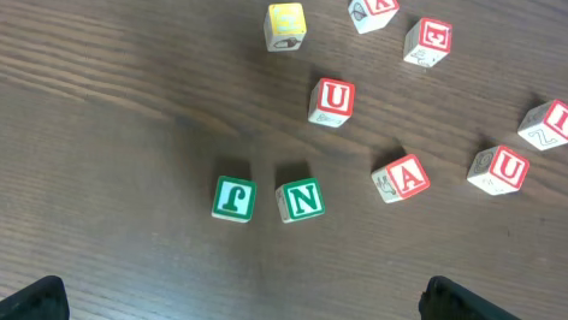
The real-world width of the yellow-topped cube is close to 36 millimeters.
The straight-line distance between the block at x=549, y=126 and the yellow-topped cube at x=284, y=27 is 251 millimeters.
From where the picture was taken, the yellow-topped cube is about 341 millimeters away.
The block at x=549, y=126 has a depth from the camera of 343 millimeters.
